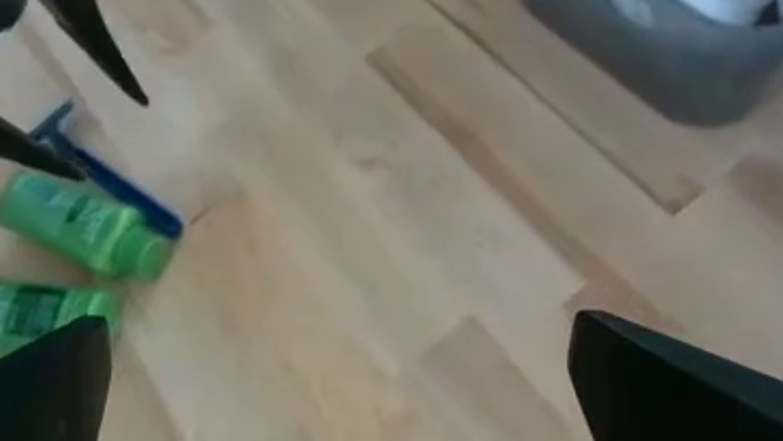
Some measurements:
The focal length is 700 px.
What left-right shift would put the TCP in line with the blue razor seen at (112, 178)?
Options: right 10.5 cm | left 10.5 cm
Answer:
left 10.5 cm
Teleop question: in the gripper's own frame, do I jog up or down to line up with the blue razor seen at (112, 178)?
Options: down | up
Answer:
down
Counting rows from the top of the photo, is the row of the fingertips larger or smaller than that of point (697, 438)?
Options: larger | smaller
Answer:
smaller
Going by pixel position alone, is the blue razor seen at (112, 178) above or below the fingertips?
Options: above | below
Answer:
above
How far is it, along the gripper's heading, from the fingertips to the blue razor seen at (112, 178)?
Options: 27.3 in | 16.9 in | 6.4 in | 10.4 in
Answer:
10.4 in
